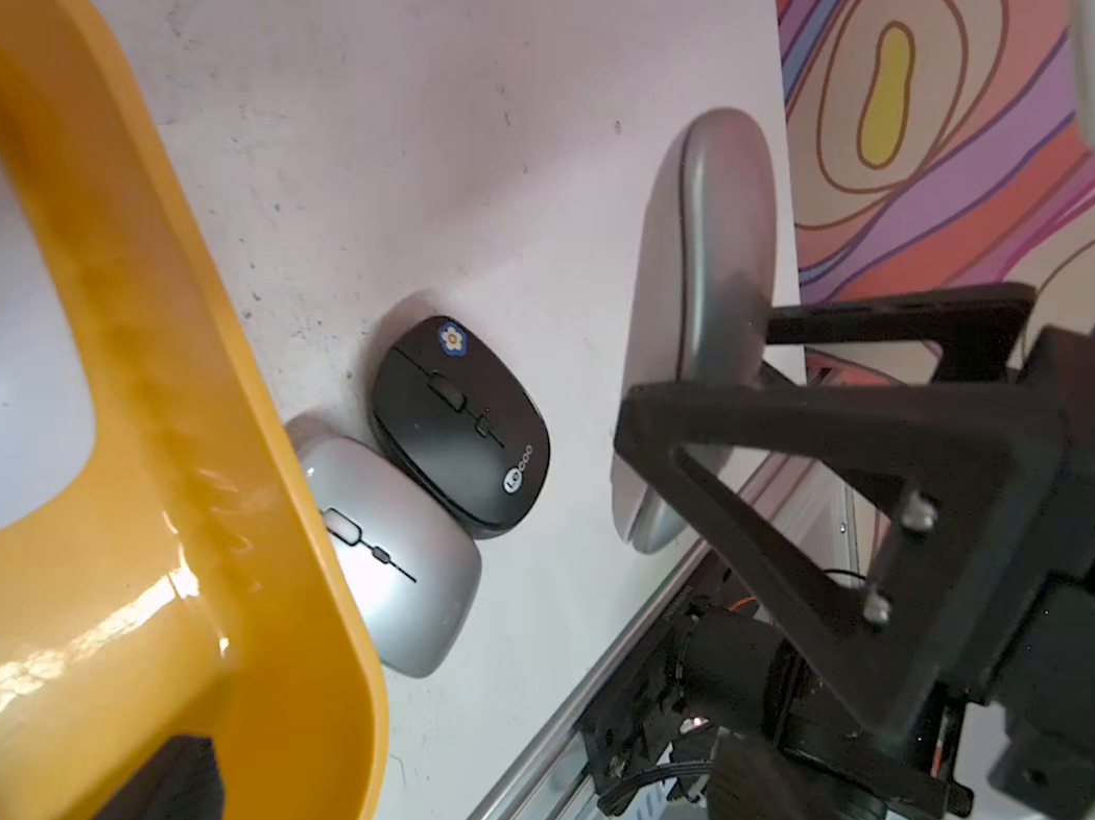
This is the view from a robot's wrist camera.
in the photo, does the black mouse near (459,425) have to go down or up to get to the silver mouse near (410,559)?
down
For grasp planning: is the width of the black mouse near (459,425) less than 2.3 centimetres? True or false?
false
